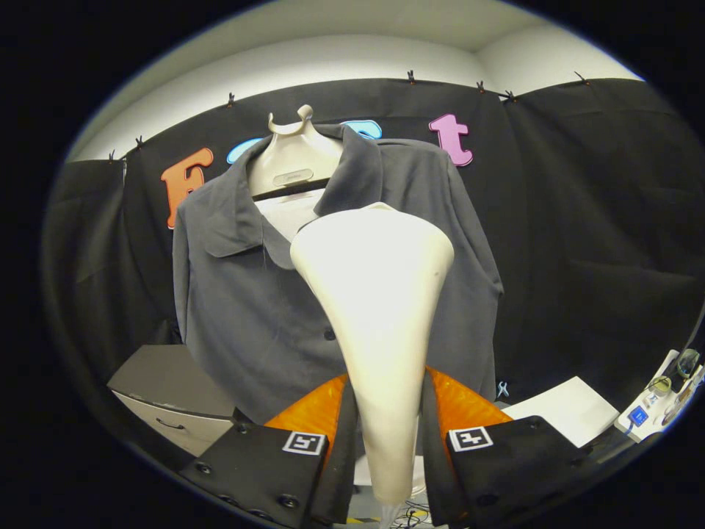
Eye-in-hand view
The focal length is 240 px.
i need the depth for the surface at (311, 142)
273 mm

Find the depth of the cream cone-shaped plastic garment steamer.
119 mm

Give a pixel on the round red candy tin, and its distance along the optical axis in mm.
This photo doesn't show any round red candy tin.

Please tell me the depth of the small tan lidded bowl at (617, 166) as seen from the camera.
I can't answer that: there isn't a small tan lidded bowl in the photo.

